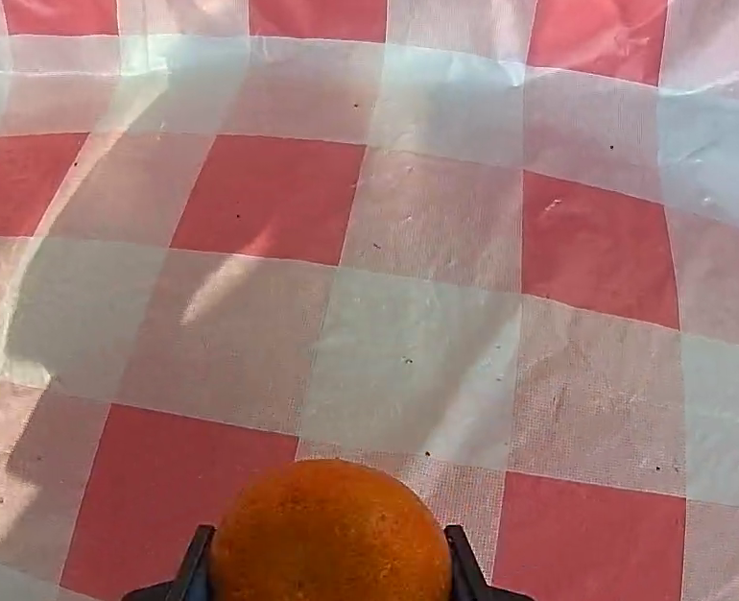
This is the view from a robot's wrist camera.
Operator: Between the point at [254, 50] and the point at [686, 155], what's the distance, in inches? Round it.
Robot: roughly 7 in
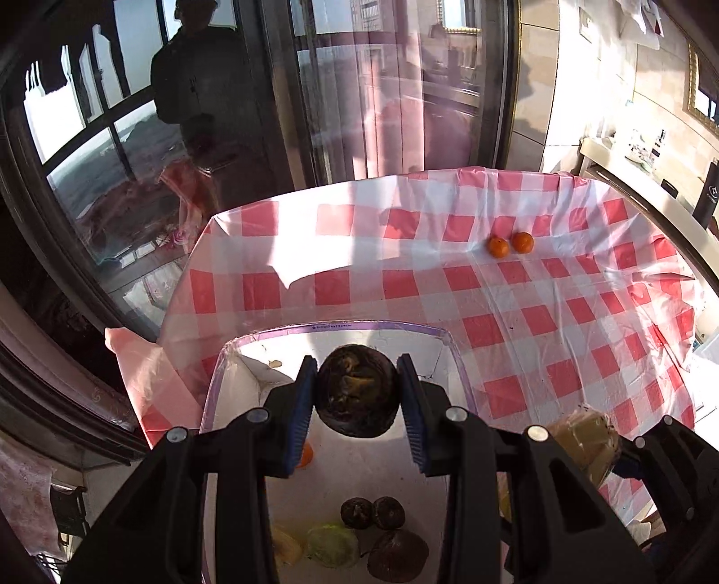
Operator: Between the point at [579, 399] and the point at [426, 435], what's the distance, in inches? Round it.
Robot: roughly 16 in
